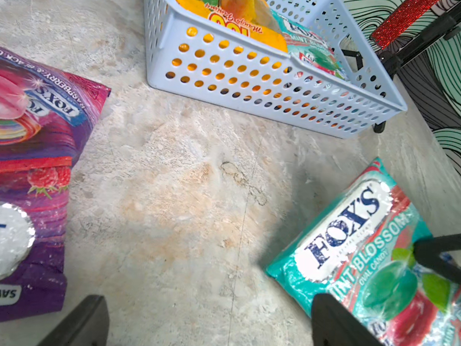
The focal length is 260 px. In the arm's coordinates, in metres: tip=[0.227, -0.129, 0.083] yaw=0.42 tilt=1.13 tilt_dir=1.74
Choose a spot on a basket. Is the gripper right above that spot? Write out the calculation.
Basket: pixel (204, 63)
Where the gripper would land: (146, 321)
Offset right in the image ≈ 0.012 m
Offset up in the image ≈ 0.182 m
Image right, in the arm's axes = (cos(yaw), sin(yaw)) = (cos(0.42), sin(0.42)) = (0.913, 0.408)
Image up, in the arm's axes = (-sin(yaw), cos(yaw)) = (-0.408, 0.913)
Move = offset right * image right + offset up * image up = 0.012 * (0.913, 0.408) + 0.182 * (-0.408, 0.913) = (-0.063, 0.171) m
New position = tip + move = (0.227, -0.129) + (-0.063, 0.171) = (0.164, 0.042) m
Distance to move = sqrt((-0.063)^2 + 0.171^2) = 0.182 m
Lined up (within 0.02 m)? 0.182 >= 0.02, so no
